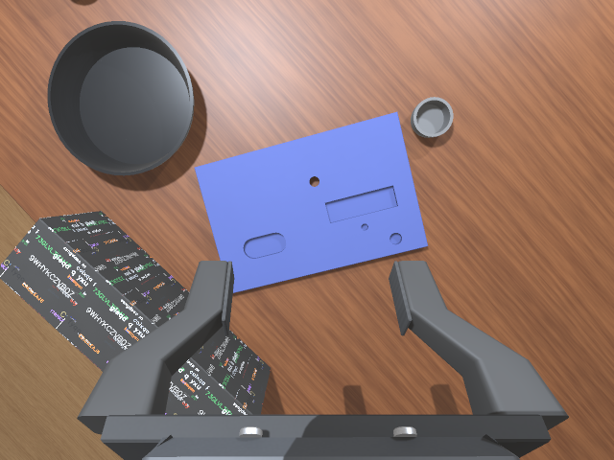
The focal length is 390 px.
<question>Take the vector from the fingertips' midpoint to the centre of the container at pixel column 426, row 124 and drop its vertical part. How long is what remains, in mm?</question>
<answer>141 millimetres</answer>
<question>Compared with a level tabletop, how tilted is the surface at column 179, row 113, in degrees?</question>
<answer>0 deg</answer>
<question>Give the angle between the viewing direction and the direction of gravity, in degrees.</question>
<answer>6 deg</answer>
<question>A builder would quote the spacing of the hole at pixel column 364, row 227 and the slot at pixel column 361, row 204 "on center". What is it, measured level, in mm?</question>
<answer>22 millimetres</answer>
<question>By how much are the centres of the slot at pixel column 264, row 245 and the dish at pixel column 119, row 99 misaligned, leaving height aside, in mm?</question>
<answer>187 millimetres</answer>
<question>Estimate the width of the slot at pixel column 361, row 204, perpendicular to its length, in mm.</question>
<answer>20 millimetres</answer>
